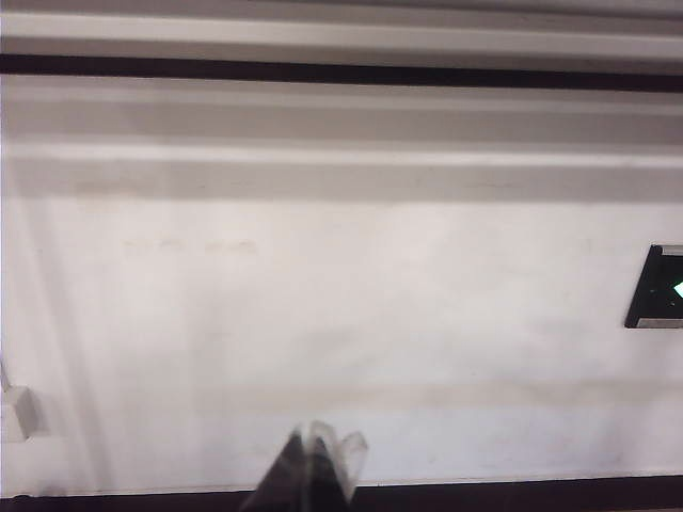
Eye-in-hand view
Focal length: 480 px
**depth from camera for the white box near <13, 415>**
0.558 m

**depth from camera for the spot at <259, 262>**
0.516 m

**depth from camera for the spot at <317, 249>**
0.516 m

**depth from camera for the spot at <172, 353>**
0.559 m

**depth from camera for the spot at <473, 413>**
0.648 m

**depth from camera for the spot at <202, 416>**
0.604 m

